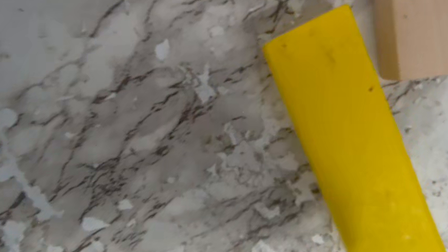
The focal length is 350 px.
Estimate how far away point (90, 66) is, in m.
0.13
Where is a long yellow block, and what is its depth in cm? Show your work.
Position in the image: (317, 58)
Edges: (314, 174), (401, 140)
Apparent span = √((401 − 314)² + (174 − 140)²) = 93 px
Actual span ≈ 2.8 cm
Depth = focal length × actual span / apparent span = 350 × 2.8 / 93 = 10.5 cm
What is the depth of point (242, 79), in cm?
12.9
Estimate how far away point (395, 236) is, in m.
0.11
